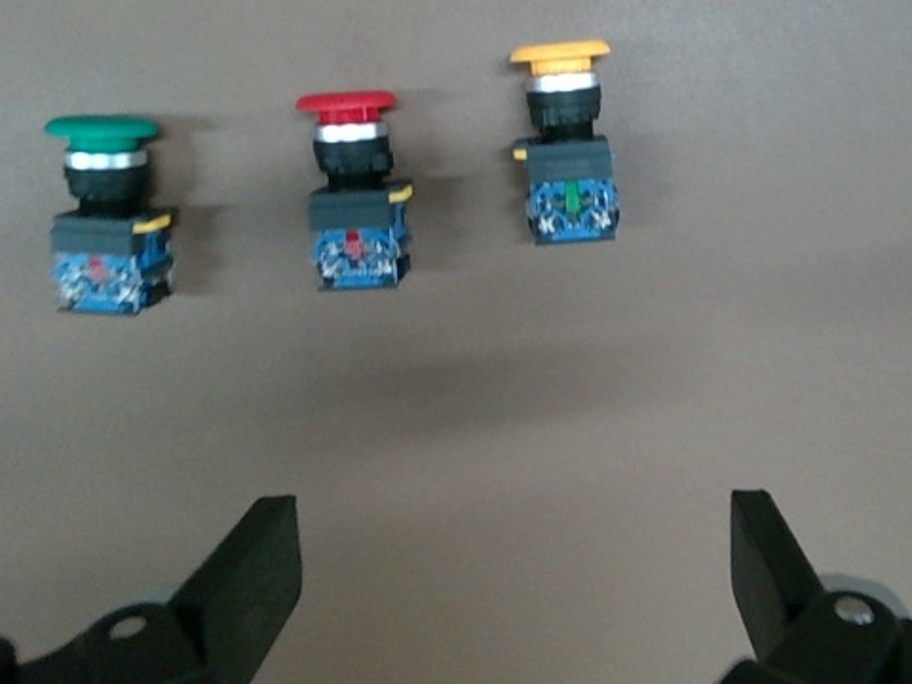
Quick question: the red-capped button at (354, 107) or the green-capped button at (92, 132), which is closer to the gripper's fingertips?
The red-capped button

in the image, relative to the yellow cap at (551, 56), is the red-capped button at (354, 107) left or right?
Left

